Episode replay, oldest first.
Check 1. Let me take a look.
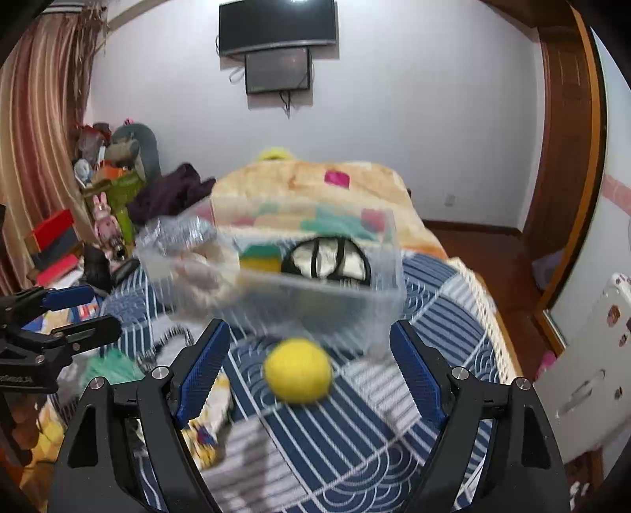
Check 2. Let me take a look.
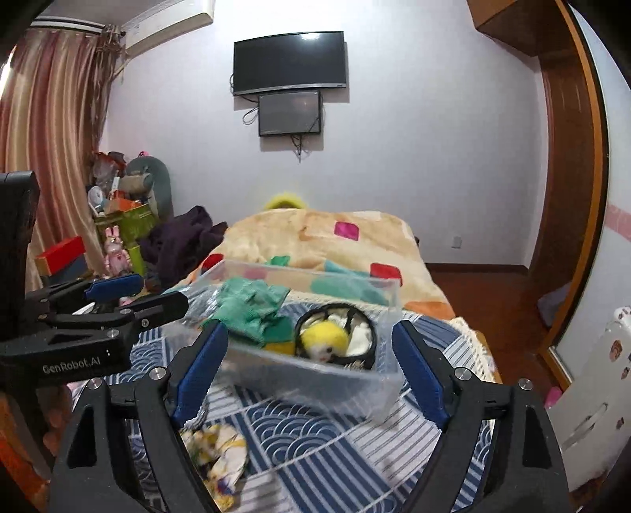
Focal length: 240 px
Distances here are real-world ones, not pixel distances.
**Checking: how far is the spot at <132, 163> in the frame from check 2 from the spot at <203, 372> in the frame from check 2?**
Approx. 206.3 centimetres

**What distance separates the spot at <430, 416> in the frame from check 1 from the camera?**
Approx. 6.0 centimetres

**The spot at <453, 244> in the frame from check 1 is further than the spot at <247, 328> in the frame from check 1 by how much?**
Approx. 131.7 centimetres

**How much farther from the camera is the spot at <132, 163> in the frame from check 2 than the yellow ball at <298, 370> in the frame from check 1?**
127.4 centimetres

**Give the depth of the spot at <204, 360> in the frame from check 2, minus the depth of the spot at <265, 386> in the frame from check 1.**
-8.7 centimetres

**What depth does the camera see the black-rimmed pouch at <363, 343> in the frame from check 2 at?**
Approx. 26.6 centimetres

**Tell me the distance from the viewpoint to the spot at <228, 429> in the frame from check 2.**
Approx. 17.0 centimetres

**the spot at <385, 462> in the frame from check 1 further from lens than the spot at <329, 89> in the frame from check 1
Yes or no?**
No

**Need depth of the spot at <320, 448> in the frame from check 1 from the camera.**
Approx. 12.8 centimetres

